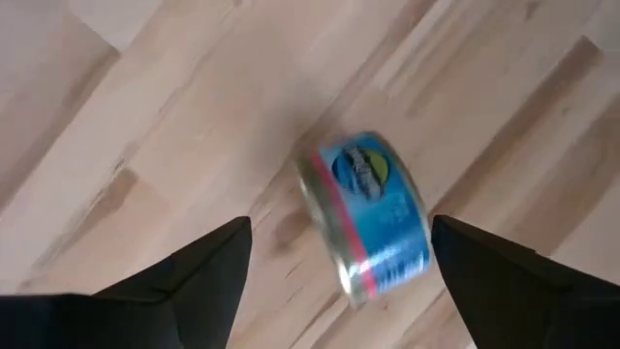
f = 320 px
distance gripper fingertips→the tin located at <368, 218>? (Unit: centimeters) Roughly is fine.
The distance separating the tin located at <368, 218> from the fingertips is 4 centimeters.
